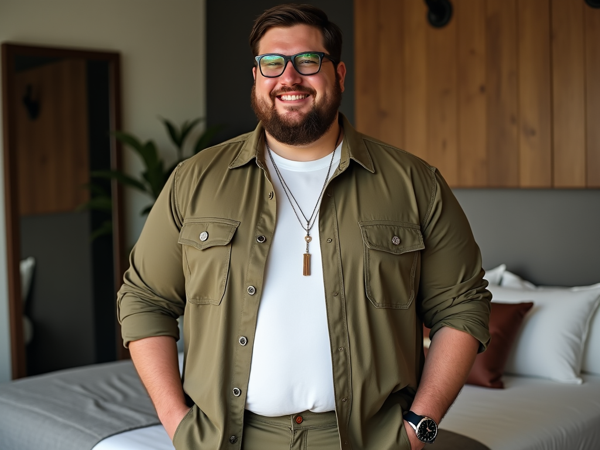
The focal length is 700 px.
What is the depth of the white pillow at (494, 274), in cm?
359.2
